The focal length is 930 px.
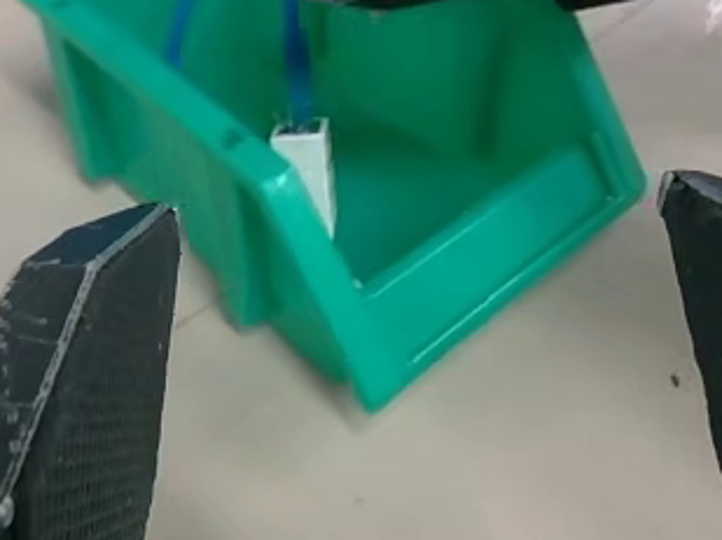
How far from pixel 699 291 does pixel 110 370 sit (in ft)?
0.192

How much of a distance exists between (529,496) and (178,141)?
0.418 ft

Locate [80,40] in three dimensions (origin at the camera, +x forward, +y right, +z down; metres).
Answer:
(0.248, -0.077, -0.063)

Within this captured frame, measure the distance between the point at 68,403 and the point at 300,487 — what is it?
0.606 feet

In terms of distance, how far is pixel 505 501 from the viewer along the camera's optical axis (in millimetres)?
243

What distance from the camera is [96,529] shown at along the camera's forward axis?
73 mm

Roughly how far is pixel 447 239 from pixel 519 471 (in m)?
0.063

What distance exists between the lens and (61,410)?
0.219 ft

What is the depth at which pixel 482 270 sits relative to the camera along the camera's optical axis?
25.2cm

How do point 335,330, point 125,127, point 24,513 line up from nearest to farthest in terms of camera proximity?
point 24,513 → point 335,330 → point 125,127

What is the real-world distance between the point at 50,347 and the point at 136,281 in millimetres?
17

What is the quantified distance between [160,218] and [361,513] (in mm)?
161

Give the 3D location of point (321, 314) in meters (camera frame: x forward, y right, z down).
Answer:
(0.221, -0.010, 0.010)

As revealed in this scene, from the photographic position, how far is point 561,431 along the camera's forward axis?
10.14 inches

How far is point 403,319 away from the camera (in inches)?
9.37

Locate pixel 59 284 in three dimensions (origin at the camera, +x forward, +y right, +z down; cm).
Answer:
(7.4, -2.4, 0.1)

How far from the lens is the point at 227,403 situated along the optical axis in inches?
10.42

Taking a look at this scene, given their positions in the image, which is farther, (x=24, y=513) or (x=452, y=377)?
(x=452, y=377)

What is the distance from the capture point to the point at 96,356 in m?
0.074

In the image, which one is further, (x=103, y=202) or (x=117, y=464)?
(x=103, y=202)

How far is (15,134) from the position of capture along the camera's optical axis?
341 mm

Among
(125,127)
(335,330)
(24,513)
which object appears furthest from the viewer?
(125,127)
